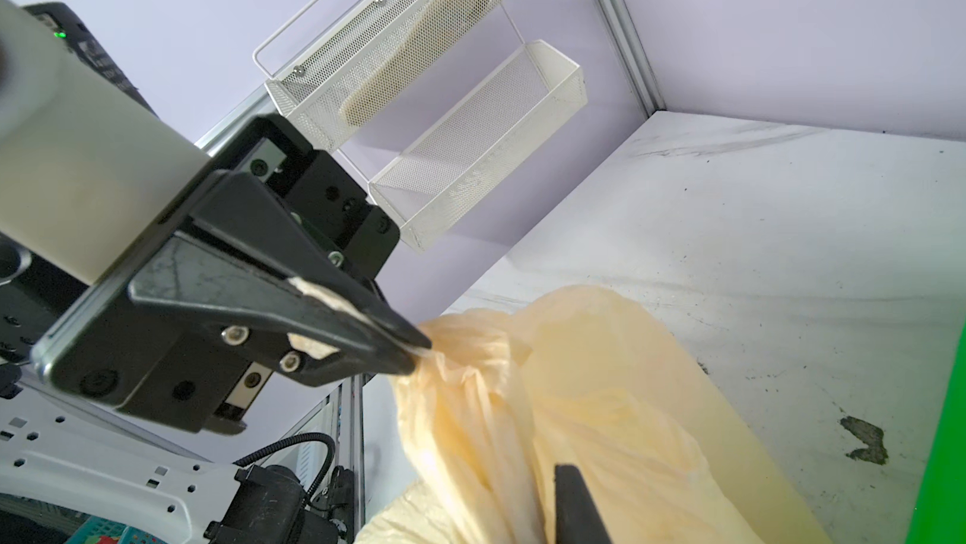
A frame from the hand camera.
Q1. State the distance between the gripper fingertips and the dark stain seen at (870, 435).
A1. 29.9cm

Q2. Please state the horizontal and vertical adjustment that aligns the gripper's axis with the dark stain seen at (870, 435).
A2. right 23.6cm; down 13.3cm

